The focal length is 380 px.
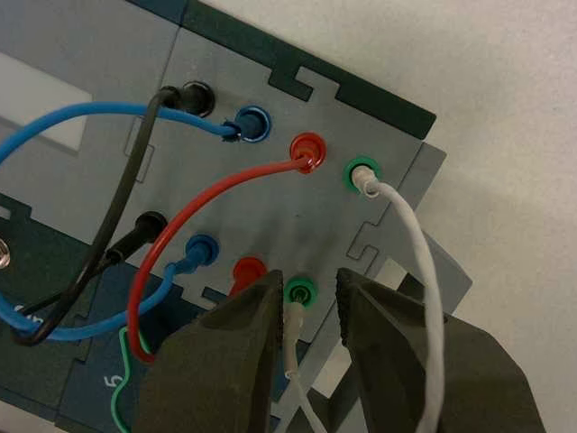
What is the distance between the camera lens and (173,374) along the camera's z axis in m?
0.070

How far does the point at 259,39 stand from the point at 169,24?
0.110 feet

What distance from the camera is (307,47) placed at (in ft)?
0.712

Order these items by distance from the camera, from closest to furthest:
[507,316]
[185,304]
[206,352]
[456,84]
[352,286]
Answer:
1. [206,352]
2. [352,286]
3. [185,304]
4. [456,84]
5. [507,316]

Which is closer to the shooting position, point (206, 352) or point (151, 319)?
point (206, 352)

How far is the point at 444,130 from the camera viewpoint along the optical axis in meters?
0.224

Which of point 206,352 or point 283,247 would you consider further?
point 283,247

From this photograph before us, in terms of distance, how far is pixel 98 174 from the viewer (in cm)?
15.9

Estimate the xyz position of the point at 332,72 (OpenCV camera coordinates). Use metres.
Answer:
(0.016, -0.053, 0.140)

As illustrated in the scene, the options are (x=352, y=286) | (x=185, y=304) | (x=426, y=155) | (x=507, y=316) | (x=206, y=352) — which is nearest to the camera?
(x=206, y=352)

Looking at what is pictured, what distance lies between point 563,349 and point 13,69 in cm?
34.8

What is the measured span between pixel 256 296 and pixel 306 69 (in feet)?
0.277

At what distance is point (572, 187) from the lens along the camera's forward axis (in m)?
0.227

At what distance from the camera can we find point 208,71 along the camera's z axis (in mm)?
143

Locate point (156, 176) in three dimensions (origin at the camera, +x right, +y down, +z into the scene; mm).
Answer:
(-54, -16, 157)

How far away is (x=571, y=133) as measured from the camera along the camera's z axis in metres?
0.218

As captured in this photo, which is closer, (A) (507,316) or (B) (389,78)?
(B) (389,78)

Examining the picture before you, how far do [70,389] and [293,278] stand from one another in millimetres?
131

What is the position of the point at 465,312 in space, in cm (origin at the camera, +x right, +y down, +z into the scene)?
(11.9, 6.5, 25.7)

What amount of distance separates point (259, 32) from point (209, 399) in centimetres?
12.1

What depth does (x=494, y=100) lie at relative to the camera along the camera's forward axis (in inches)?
8.53

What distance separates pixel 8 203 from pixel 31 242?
19mm

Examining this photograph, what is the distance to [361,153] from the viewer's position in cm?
14.7
